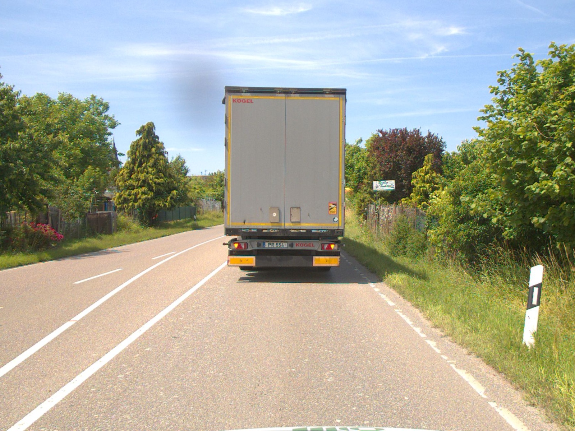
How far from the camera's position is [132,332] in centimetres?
735

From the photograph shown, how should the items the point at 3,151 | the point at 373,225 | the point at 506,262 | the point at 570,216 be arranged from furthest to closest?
the point at 373,225 > the point at 3,151 > the point at 506,262 > the point at 570,216

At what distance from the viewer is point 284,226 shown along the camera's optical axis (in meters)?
12.1

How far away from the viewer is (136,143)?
143ft

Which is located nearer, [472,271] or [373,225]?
[472,271]

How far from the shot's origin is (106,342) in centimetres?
678

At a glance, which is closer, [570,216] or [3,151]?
[570,216]

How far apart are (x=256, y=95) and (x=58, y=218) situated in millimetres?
19436

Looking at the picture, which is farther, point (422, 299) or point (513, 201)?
point (513, 201)

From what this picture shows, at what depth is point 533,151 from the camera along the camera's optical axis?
375 inches

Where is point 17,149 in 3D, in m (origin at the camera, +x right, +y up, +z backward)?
(-8.72, 2.03, -19.07)

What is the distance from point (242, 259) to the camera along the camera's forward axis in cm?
1216

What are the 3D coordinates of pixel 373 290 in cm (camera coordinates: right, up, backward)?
(170, -139, -1134)

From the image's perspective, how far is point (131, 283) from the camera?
12.3 meters

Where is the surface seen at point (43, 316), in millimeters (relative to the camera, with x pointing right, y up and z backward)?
(-3547, -1398, -8581)

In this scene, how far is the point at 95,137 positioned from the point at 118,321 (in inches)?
2103

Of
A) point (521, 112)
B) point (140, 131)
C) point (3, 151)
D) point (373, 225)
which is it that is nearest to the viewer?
point (521, 112)

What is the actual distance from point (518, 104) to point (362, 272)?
18.5 ft

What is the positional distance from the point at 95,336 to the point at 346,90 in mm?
7107

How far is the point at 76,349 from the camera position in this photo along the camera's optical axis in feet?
21.2

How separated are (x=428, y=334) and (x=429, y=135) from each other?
3665 centimetres

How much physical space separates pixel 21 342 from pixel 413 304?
578cm

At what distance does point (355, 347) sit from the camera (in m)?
6.63
